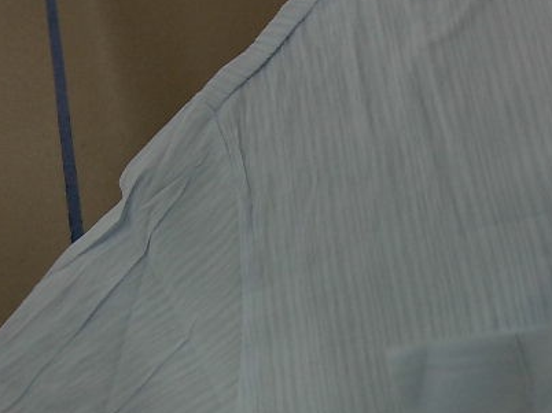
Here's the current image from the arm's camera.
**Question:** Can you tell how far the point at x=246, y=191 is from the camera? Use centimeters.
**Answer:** 34.9 centimeters

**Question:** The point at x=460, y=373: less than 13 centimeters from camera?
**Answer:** nope

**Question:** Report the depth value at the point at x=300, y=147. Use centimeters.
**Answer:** 33.8 centimeters

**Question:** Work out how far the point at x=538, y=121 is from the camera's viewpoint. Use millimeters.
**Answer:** 280 millimeters

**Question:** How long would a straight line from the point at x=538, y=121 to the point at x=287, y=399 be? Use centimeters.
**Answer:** 18.1 centimeters

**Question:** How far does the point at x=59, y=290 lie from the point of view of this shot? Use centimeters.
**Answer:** 40.1 centimeters

